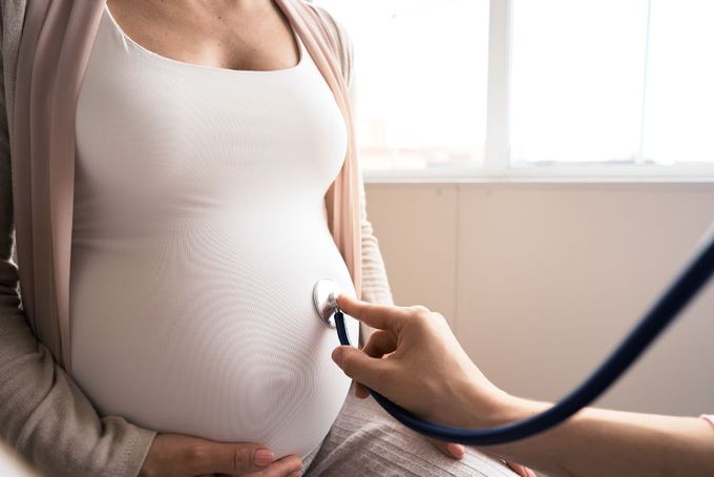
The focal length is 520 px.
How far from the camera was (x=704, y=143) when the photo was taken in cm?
143

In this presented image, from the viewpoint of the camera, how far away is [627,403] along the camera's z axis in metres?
1.33

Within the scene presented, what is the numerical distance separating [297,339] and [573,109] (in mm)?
1306

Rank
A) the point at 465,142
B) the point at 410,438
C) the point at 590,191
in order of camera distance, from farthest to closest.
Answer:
the point at 465,142 → the point at 590,191 → the point at 410,438

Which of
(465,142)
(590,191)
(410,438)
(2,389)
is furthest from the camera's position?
(465,142)

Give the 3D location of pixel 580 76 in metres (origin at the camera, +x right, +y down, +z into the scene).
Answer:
(0.67, -0.49, 1.55)

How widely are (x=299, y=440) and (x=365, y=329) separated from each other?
9.2 inches

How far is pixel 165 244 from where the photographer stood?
0.58 meters

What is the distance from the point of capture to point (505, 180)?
1.50 meters

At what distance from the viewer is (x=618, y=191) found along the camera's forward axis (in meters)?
1.31

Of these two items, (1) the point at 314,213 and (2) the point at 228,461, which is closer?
(2) the point at 228,461

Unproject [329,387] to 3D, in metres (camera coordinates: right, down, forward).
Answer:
(-0.03, 0.19, 0.65)

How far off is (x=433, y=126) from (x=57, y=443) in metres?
1.53

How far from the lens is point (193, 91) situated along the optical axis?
0.61 meters

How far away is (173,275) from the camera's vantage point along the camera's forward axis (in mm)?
575

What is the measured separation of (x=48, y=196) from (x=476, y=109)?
1.42 meters

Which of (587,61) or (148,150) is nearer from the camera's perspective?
(148,150)

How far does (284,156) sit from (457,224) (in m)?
0.91

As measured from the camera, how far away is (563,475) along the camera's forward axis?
507 millimetres

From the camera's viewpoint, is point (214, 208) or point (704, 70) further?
point (704, 70)

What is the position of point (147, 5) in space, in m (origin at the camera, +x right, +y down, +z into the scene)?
(-0.27, -0.30, 0.66)

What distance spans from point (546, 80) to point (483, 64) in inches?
8.3

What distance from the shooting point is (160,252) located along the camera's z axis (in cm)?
58
